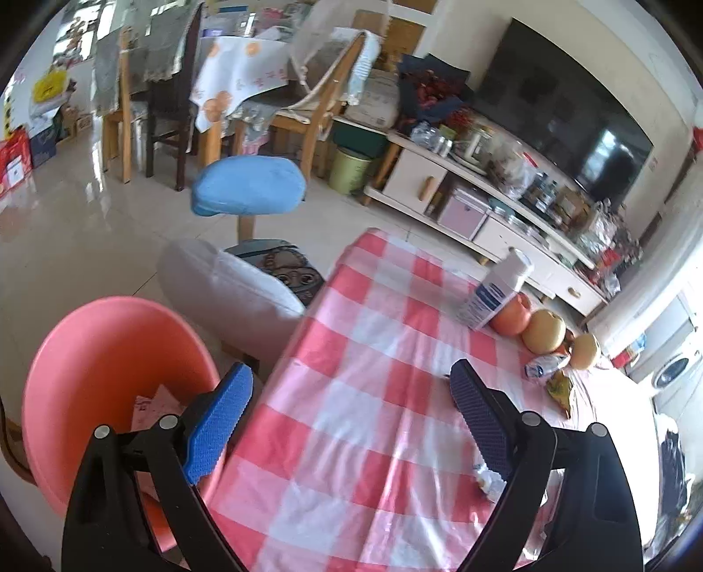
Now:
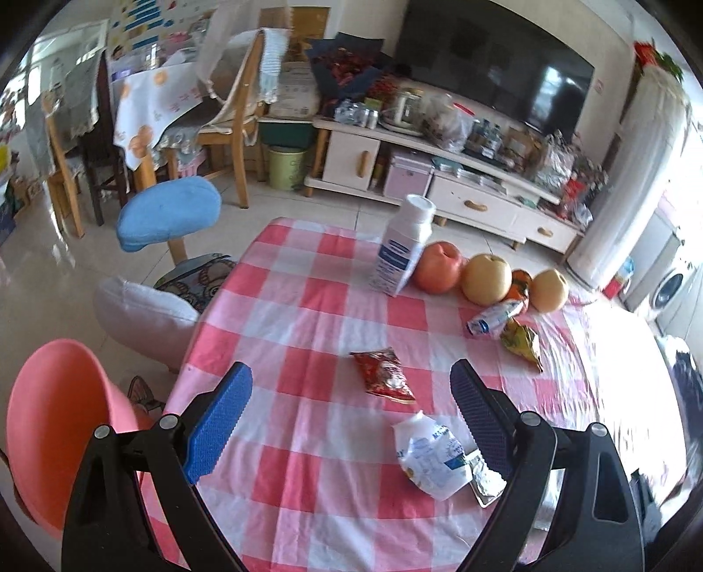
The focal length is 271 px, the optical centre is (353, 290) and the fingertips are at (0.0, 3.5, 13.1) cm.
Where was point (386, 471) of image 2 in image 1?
[462, 481]
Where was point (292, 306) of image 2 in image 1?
[396, 321]
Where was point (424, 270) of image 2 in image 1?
[503, 314]
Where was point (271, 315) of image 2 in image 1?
[377, 325]
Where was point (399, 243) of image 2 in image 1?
[498, 288]
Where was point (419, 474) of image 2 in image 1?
[489, 485]
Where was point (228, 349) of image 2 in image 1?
[337, 350]
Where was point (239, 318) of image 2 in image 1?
[347, 321]
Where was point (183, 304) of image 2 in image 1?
[288, 293]
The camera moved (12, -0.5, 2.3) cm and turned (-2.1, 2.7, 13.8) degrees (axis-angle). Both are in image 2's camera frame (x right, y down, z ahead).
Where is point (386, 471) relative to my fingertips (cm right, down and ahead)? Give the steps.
Same point in image 1: (462, 481)
Lens distortion: too large to triangulate
Estimated depth: about 21.0 cm
Right of the camera: about 3.1 cm
Down from the camera: about 16.8 cm
From the fingertips = (right, down, depth) - fingertips = (3.1, 16.8, 21.0) - (0.0, 3.5, 13.1) = (3.1, 13.3, 7.9) cm
Between the fingers? no
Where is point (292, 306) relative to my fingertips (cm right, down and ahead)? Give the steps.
Same point in image 1: (396, 321)
Lens distortion: small
With the camera's turn undone = (396, 321) rotated by (2.1, -2.7, -13.8) degrees = (388, 301)
Shift in x = 388 - 292 = 96 px
Pixels from centre = 388 - 353 = 35 px
Depth = (focal length * move right - pixels from centre * move ahead) / shift = (271 * 12 - 35 * 2.3) / 96 = (3252 - 80.5) / 96 = 3171.5 / 96 = 33.0 cm
Right of the camera: about -7.6 cm
Down from the camera: about 1.9 cm
From the fingertips = (right, down, depth) - fingertips = (-7.6, 1.9, 33.0) - (0.0, 3.5, 13.1) = (-7.6, -1.6, 19.9) cm
Between the fingers? no
